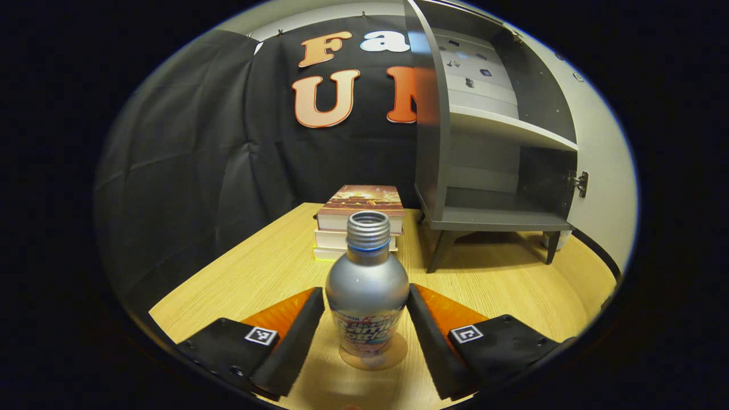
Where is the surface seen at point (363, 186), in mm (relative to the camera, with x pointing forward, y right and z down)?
(543, 1, -70)

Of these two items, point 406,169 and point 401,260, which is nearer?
point 401,260

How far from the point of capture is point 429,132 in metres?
0.331

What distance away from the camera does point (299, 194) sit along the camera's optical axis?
2.922ft

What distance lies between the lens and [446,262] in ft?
1.191

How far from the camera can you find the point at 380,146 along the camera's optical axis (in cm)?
70.9

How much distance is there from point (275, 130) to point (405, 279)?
99.1 cm

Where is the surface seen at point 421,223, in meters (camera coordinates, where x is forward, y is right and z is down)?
(0.563, 0.186, 0.060)

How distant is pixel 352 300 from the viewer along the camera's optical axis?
101 mm

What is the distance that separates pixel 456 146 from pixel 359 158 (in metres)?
0.418

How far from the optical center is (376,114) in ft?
2.184

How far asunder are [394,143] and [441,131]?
0.482m

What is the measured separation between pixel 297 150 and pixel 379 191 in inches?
21.27

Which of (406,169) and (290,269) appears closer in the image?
(290,269)

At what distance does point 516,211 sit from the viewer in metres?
0.290

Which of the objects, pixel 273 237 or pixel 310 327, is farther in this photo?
pixel 273 237

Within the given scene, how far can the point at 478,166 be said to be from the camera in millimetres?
451
